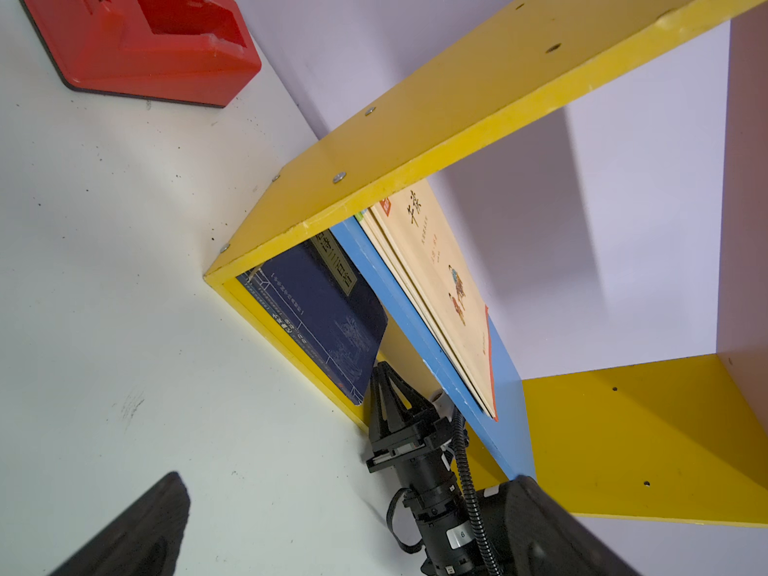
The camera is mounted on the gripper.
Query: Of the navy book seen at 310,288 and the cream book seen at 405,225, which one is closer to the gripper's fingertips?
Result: the cream book
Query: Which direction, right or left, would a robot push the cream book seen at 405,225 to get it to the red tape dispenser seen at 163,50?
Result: left
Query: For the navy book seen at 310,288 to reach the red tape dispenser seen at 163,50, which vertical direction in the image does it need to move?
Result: up
